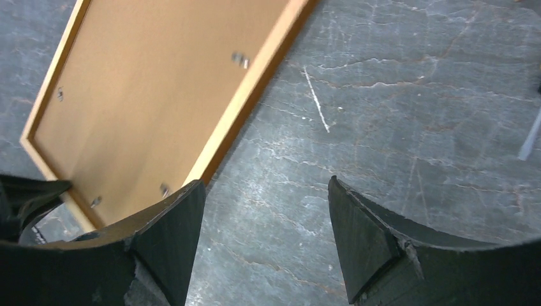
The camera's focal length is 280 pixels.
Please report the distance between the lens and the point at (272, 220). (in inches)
11 in.
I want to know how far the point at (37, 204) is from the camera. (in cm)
34 cm.
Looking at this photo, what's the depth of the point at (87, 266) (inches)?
2 in.
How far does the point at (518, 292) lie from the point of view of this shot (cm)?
4 cm.
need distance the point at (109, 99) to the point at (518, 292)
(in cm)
43 cm.
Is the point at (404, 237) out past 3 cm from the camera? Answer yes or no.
Yes.
